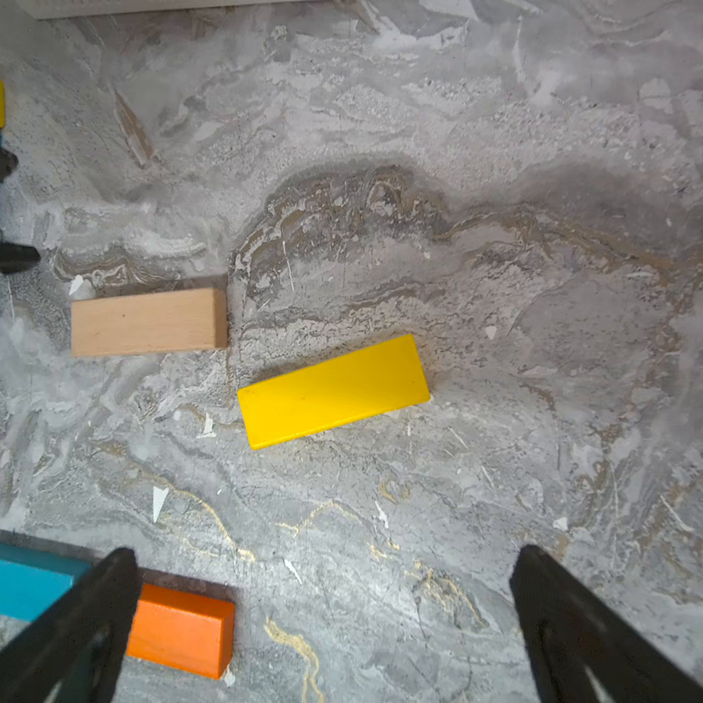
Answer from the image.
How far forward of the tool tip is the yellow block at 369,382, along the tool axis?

9.7cm.

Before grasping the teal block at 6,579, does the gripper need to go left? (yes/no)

Yes.

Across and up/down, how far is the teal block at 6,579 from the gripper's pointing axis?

Left by 18.7cm / down by 12.5cm.

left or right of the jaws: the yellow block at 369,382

Right.

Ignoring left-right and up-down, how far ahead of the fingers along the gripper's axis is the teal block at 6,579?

8.2cm.

